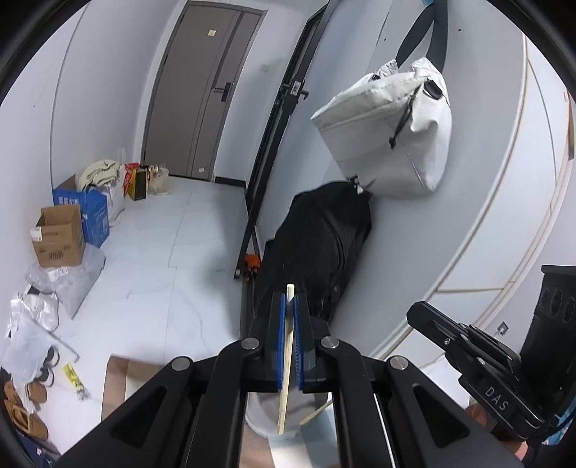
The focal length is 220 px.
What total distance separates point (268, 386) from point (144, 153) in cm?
257.3

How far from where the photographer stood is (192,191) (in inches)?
75.27

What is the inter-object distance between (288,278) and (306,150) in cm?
64.9

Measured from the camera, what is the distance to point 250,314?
100.5 centimetres

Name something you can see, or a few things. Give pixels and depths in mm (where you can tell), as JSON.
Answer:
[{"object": "grey door", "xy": [202, 94], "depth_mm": 1695}, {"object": "black bag", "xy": [316, 248], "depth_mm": 443}, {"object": "whitish round holder", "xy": [259, 414], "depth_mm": 244}, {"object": "pale wooden chopstick", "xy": [285, 360]}, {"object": "white bag", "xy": [389, 140], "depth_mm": 247}]

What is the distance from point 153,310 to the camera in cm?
83.4

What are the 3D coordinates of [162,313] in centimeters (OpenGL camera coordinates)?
(-55.2, -29.8, -84.2)

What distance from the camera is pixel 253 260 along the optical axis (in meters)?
1.24

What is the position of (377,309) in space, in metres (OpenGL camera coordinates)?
(0.194, -0.136, -0.435)

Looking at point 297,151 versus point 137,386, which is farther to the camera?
point 297,151

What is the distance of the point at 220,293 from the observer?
3.497ft

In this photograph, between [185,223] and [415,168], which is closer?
[415,168]

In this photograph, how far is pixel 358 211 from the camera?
1.482 ft

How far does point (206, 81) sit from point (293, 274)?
85.55 inches

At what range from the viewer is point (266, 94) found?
183.9 cm

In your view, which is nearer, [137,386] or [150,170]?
[137,386]

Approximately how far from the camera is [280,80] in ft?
5.82

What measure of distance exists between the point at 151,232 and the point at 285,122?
3.491 feet
